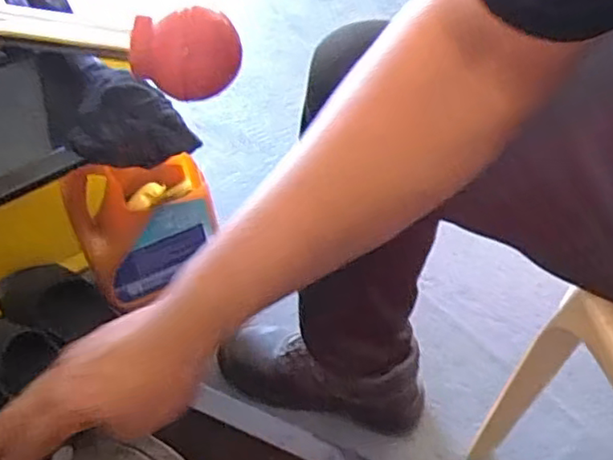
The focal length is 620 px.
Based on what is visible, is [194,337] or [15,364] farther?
[15,364]

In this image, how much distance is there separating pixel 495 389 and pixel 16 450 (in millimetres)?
647

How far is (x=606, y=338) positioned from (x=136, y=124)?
531 millimetres

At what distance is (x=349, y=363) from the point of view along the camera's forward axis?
753 mm

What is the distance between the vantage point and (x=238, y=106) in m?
1.371

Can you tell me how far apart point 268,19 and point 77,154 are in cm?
111.6

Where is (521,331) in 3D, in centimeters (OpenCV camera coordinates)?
(32.8, 15.5, 92.2)

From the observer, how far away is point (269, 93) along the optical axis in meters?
1.414

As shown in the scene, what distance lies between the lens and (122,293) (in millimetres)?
972

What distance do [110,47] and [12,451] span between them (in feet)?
1.068

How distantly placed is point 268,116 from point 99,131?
27.02 inches

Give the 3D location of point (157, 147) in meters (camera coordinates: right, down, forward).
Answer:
(-0.165, -0.092, 0.697)

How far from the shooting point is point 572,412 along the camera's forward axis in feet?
2.682

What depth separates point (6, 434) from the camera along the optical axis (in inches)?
15.68

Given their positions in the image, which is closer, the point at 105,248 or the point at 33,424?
the point at 33,424

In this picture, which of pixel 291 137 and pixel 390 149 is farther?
pixel 291 137

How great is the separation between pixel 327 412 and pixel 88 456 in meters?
0.480

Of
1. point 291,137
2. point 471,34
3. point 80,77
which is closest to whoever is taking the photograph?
point 471,34

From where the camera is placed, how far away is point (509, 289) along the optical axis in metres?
0.962

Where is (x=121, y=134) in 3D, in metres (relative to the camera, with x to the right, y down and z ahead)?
(-0.205, -0.106, 0.700)

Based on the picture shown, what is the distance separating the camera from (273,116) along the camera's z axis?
135.6cm

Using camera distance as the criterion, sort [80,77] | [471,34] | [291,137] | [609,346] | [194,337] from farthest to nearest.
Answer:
[291,137] > [80,77] > [609,346] > [194,337] > [471,34]

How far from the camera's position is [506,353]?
89.8 centimetres
